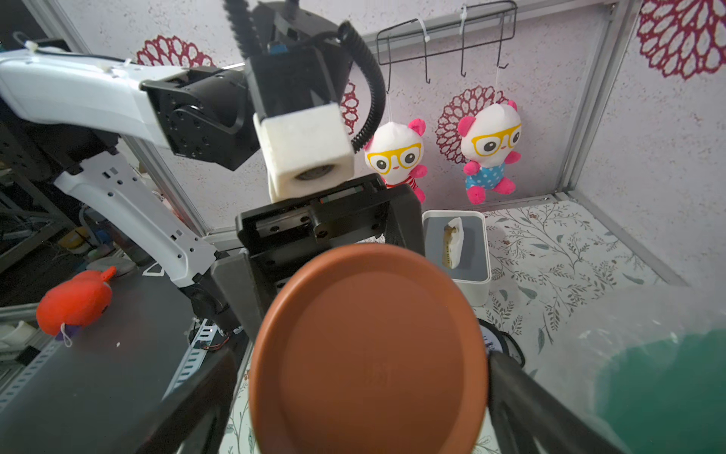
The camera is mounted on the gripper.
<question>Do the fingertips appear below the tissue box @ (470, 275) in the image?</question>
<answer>yes</answer>
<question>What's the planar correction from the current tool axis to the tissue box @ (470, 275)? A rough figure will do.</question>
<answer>18 centimetres to the right; 18 centimetres down</answer>
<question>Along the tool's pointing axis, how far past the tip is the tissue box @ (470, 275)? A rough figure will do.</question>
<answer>~28 centimetres</answer>
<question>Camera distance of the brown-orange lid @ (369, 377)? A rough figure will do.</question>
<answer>~8 centimetres</answer>
